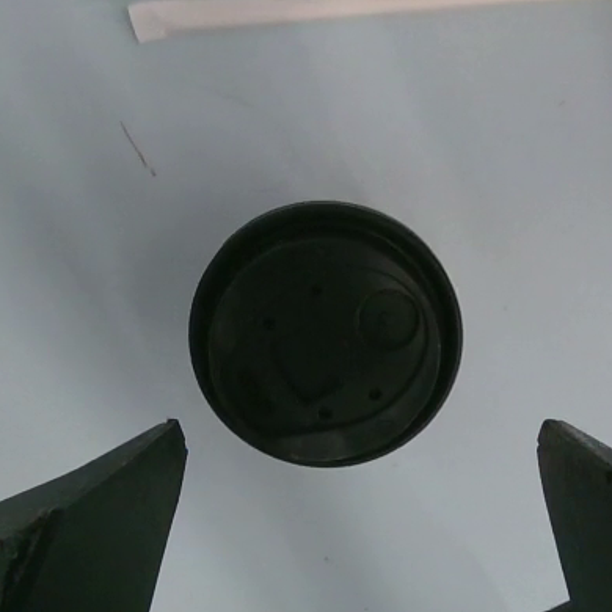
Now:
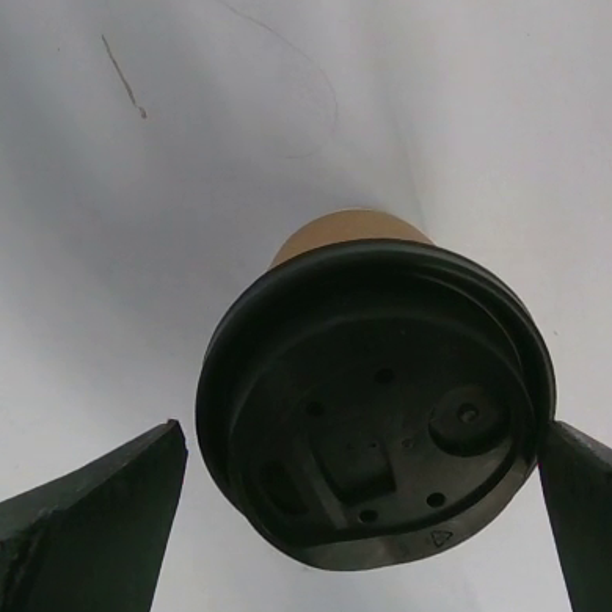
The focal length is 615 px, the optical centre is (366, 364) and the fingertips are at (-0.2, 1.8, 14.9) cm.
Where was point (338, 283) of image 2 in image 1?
[277, 230]
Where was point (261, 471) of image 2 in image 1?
[237, 378]
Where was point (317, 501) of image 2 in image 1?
[283, 402]
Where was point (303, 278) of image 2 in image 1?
[252, 231]
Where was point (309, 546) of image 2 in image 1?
[281, 438]
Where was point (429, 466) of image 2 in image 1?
[365, 365]
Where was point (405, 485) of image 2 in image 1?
[349, 382]
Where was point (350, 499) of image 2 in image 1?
[309, 399]
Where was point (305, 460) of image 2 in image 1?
[268, 367]
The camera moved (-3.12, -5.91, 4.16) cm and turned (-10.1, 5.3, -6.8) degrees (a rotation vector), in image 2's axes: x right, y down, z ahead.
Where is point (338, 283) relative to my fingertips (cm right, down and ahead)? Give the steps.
Match in image 1: (277, 230)
Lens distortion: small
Without the rotation = (277, 230) rotated by (10.1, -5.3, 6.8) degrees = (236, 93)
Shift in y = 93 - 283 = -190 px
Pixels from centre = 93 - 364 = -271 px
Depth = (focal length * move down - pixels from centre * move ahead) / shift = (615 * (-5.91) - (-271) * 4.16) / (-190) = (-3634.65 - (-1127.36)) / (-190) = -2507.29 / (-190) = 13.2 cm
Right of the camera = (x - centre x) * depth / focal length = (338 - 366) * 13.2 / 615 = -0.6 cm
Down from the camera = (y - centre y) * depth / focal length = (283 - 364) * 13.2 / 615 = -1.7 cm
Offset = (right, down, depth) - fingertips = (-0.6, -1.7, 13.2) - (-0.2, 1.8, 14.9) = (-0.4, -3.5, -1.7) cm
Is that point where the fingertips would close? no
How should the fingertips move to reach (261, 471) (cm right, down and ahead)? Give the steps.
Match in image 1: (237, 378)
Lens distortion: small
Without the rotation = (237, 378) rotated by (10.1, -5.3, 6.8) degrees = (180, 248)
Shift in y = 248 - 471 = -223 px
Pixels from centre = 248 - 364 = -116 px
Depth = (focal length * move down - pixels from centre * move ahead) / shift = (615 * (-5.91) - (-116) * 4.16) / (-223) = (-3634.65 - (-482.56)) / (-223) = -3152.09 / (-223) = 14.1 cm
Right of the camera = (x - centre x) * depth / focal length = (261 - 366) * 14.1 / 615 = -2.4 cm
Down from the camera = (y - centre y) * depth / focal length = (471 - 364) * 14.1 / 615 = 2.5 cm
Offset = (right, down, depth) - fingertips = (-2.4, 2.5, 14.1) - (-0.2, 1.8, 14.9) = (-2.2, 0.7, -0.8) cm
Is that point where the fingertips would close? maybe
